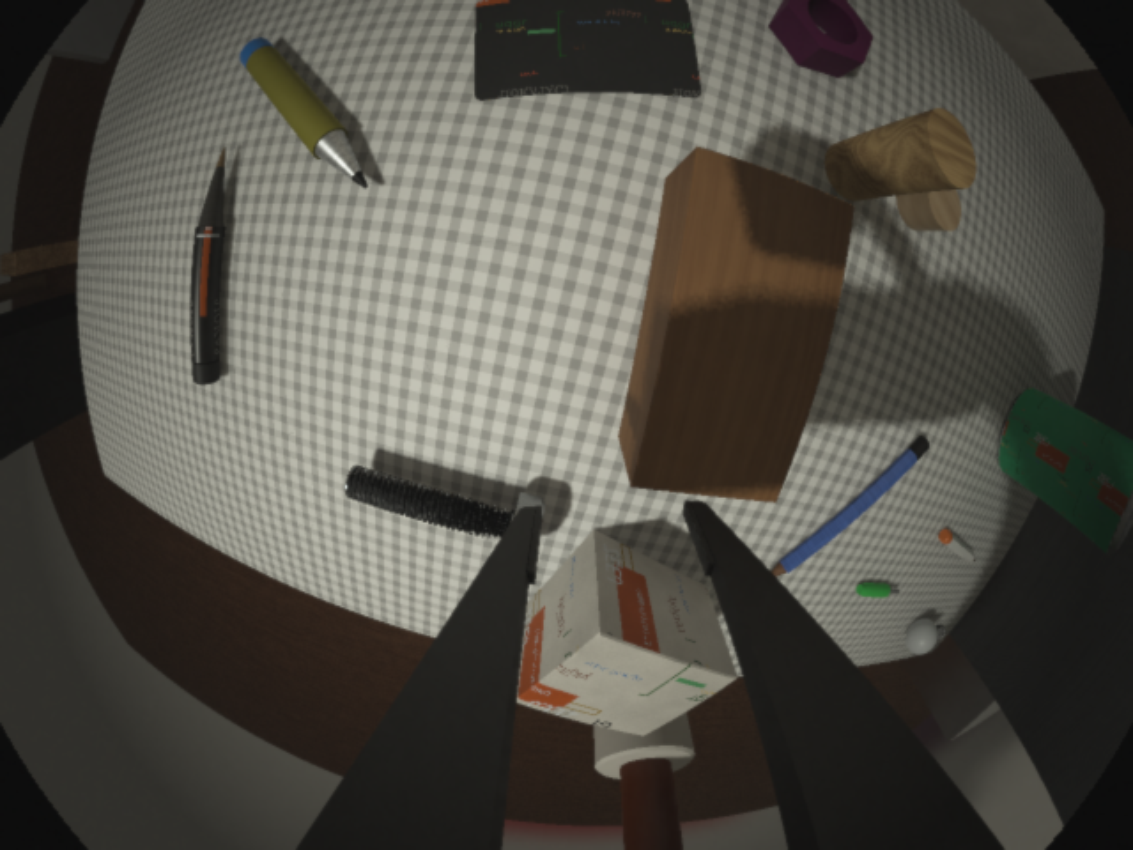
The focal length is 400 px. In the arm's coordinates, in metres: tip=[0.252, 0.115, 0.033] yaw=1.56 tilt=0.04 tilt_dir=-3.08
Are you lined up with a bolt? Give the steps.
Bolt: at (432, 503)
Where the gripper would land: (599, 417)
Gap right in the picture ≈ -0.068 m
Gap up in the picture ≈ -0.029 m
Picture right, in the arm's axes = (cos(yaw), sin(yaw)) = (cos(1.56), sin(1.56)) = (0.011, 1.000)
Picture up, in the arm's axes = (-sin(yaw), cos(yaw)) = (-1.000, 0.011)
Move = gap right × picture right + gap up × picture up = -0.068 × (0.011, 1.000) + (-0.029) × (-1.000, 0.011) = (0.028, -0.068) m
Goal = tip + move = (0.252, 0.115) + (0.028, -0.068) = (0.280, 0.047) m
Length of the move = √(0.028² + (-0.068)²) = 0.074 m
Lined up (within 0.02 m)? 0.074 ≥ 0.02, so no
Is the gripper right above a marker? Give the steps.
Marker: at (301, 108)
Where the gripper would land: (599, 417)
Gap right in the picture ≈ -0.112 m
Gap up in the picture ≈ 0.138 m
Picture right, in the arm's axes = (cos(yaw), sin(yaw)) = (cos(1.56), sin(1.56)) = (0.011, 1.000)
Picture up, in the arm's axes = (-sin(yaw), cos(yaw)) = (-1.000, 0.011)
Move = gap right × picture right + gap up × picture up = -0.112 × (0.011, 1.000) + 0.138 × (-1.000, 0.011) = (-0.139, -0.110) m
Goal = tip + move = (0.252, 0.115) + (-0.139, -0.110) = (0.113, 0.005) m
Length of the move = √((-0.139)² + (-0.110)²) = 0.177 m
Lined up (within 0.02 m)? 0.177 ≥ 0.02, so no
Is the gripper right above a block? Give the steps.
Block: at (732, 328)
Where the gripper would land: (599, 417)
Gap right in the picture ≈ 0.036 m
Gap up in the picture ≈ 0.041 m
Picture right, in the arm's axes = (cos(yaw), sin(yaw)) = (cos(1.56), sin(1.56)) = (0.011, 1.000)
Picture up, in the arm's axes = (-sin(yaw), cos(yaw)) = (-1.000, 0.011)
Move = gap right × picture right + gap up × picture up = 0.036 × (0.011, 1.000) + 0.041 × (-1.000, 0.011) = (-0.041, 0.036) m
Goal = tip + move = (0.252, 0.115) + (-0.041, 0.036) = (0.211, 0.151) m
Length of the move = √((-0.041)² + 0.036²) = 0.055 m
Lined up (within 0.02 m)? 0.055 ≥ 0.02, so no
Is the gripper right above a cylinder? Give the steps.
Cylinder: at (903, 158)
Where the gripper would land: (599, 417)
Gap right in the picture ≈ 0.098 m
Gap up in the picture ≈ 0.104 m
Picture right, in the arm's axes = (cos(yaw), sin(yaw)) = (cos(1.56), sin(1.56)) = (0.011, 1.000)
Picture up, in the arm's axes = (-sin(yaw), cos(yaw)) = (-1.000, 0.011)
Move = gap right × picture right + gap up × picture up = 0.098 × (0.011, 1.000) + 0.104 × (-1.000, 0.011) = (-0.103, 0.099) m
Goal = tip + move = (0.252, 0.115) + (-0.103, 0.099) = (0.149, 0.214) m
Length of the move = √((-0.103)² + 0.099²) = 0.143 m
Lined up (within 0.02 m)? 0.143 ≥ 0.02, so no
